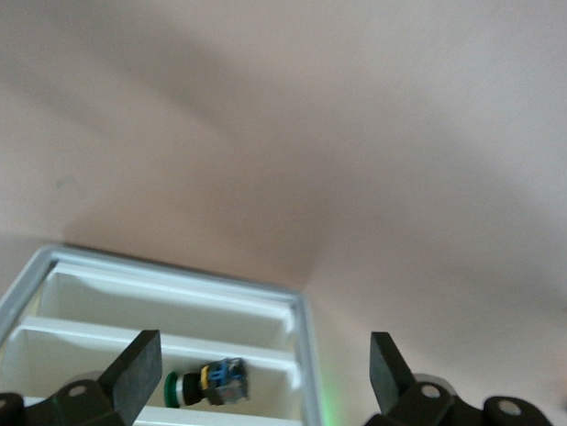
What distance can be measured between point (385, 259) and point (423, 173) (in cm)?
11.1

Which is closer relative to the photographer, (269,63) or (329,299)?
(269,63)

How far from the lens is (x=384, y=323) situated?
466 millimetres

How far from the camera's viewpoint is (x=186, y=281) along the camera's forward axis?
38.6cm

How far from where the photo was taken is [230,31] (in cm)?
25.7

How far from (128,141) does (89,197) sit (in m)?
0.076

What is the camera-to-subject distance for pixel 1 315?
0.287 metres

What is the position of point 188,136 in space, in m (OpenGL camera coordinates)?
(-0.080, 0.065, -0.303)

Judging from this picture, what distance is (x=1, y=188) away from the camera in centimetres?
32.6

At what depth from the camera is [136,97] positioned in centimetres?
28.2

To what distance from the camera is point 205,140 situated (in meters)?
0.305

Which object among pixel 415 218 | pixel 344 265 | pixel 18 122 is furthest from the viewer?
pixel 344 265

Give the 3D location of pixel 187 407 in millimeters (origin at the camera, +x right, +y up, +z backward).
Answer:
(-93, -189, -343)

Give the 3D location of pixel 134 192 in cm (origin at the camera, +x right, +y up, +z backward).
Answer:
(-13.9, 1.9, -33.3)

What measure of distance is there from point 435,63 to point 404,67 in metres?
0.024

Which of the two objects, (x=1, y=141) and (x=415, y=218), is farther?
(x=415, y=218)

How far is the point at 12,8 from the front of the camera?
0.245 metres

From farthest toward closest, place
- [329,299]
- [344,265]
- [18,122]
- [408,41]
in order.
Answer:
[329,299] → [344,265] → [18,122] → [408,41]

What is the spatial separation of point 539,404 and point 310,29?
29.35 inches

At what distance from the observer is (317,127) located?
0.301 meters

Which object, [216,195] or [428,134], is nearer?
[428,134]

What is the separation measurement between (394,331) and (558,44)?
362 millimetres

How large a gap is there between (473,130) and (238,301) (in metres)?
0.291
